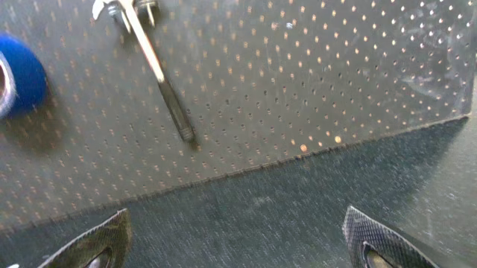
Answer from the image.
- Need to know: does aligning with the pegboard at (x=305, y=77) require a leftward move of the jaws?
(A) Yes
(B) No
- (B) No
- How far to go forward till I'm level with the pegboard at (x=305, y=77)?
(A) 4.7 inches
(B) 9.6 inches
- (B) 9.6 inches
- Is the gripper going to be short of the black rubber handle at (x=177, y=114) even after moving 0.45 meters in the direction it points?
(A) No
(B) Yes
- (A) No
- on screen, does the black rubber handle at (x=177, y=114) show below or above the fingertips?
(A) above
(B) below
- (A) above
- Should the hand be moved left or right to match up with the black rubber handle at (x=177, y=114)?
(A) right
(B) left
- (B) left
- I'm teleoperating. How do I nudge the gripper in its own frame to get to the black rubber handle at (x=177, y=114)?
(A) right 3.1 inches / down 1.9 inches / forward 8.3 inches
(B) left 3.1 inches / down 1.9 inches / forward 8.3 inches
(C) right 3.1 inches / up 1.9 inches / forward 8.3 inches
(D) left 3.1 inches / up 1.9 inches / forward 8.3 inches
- (B) left 3.1 inches / down 1.9 inches / forward 8.3 inches
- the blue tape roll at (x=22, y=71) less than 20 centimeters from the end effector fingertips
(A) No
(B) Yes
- (A) No
